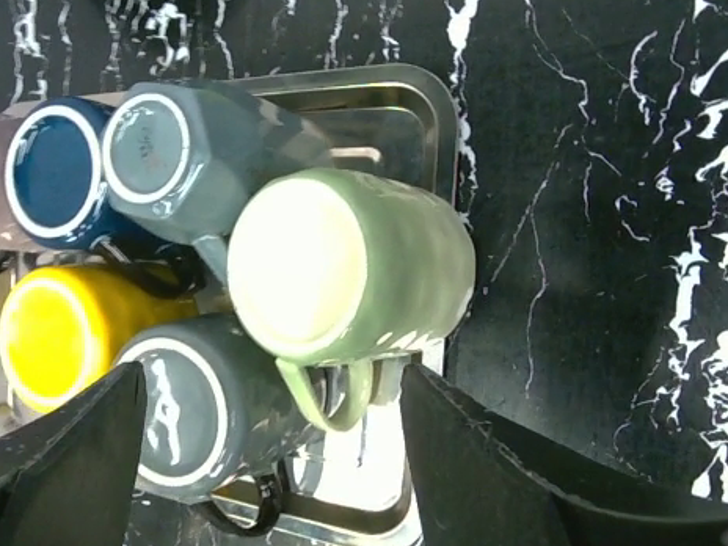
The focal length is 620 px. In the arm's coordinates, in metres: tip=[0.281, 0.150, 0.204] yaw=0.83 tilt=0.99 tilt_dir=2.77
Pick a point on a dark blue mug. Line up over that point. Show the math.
Dark blue mug: at (55, 178)
Where the gripper would land: (442, 341)
Gap right in the picture ≈ -0.186 m
Gap up in the picture ≈ 0.086 m
Picture right, in the arm's axes = (cos(yaw), sin(yaw)) = (cos(0.83), sin(0.83)) = (0.675, 0.738)
Picture up, in the arm's axes = (-sin(yaw), cos(yaw)) = (-0.738, 0.675)
Move = gap right × picture right + gap up × picture up = -0.186 × (0.675, 0.738) + 0.086 × (-0.738, 0.675) = (-0.189, -0.079) m
New position = tip + move = (0.281, 0.150) + (-0.189, -0.079) = (0.092, 0.071) m
Distance to move = √((-0.189)² + (-0.079)²) = 0.205 m
Lined up already (within 0.02 m)? 0.205 ≥ 0.02, so no
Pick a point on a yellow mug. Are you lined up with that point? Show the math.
Yellow mug: at (69, 317)
Where the gripper would land: (442, 341)
Gap right in the picture ≈ -0.178 m
Gap up in the picture ≈ 0.012 m
Picture right, in the arm's axes = (cos(yaw), sin(yaw)) = (cos(0.83), sin(0.83)) = (0.675, 0.738)
Picture up, in the arm's axes = (-sin(yaw), cos(yaw)) = (-0.738, 0.675)
Move = gap right × picture right + gap up × picture up = -0.178 × (0.675, 0.738) + 0.012 × (-0.738, 0.675) = (-0.129, -0.123) m
New position = tip + move = (0.281, 0.150) + (-0.129, -0.123) = (0.152, 0.027) m
Distance to move = √((-0.129)² + (-0.123)²) = 0.178 m
Lined up (within 0.02 m)? 0.178 ≥ 0.02, so no
